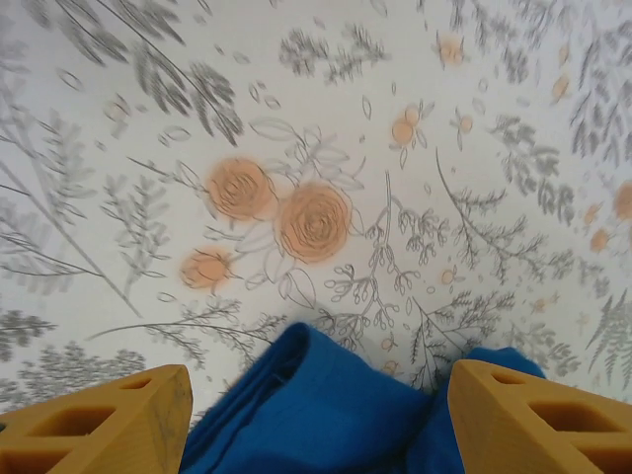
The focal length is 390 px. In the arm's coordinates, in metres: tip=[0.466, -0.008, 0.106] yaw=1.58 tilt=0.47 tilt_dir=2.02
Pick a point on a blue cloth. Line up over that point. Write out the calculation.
Blue cloth: pixel (310, 410)
Going straight down, the gripper lands at: (232, 267)
Offset right in the image ~ 0.032 m
Offset up in the image ~ -0.079 m
Image right, in the arm's axes = (cos(yaw), sin(yaw)) = (cos(1.58), sin(1.58)) = (-0.009, 1.000)
Image up, in the arm's axes = (-sin(yaw), cos(yaw)) = (-1.000, -0.009)
Move = offset right * image right + offset up * image up = 0.032 * (-0.009, 1.000) + (-0.079) * (-1.000, -0.009) = (0.079, 0.033) m
Goal = tip + move = (0.466, -0.008) + (0.079, 0.033) = (0.545, 0.025) m
Length of the move = sqrt(0.079**2 + 0.033**2) = 0.086 m
Lined up before moving (within 0.02 m)? 0.086 >= 0.02, so no
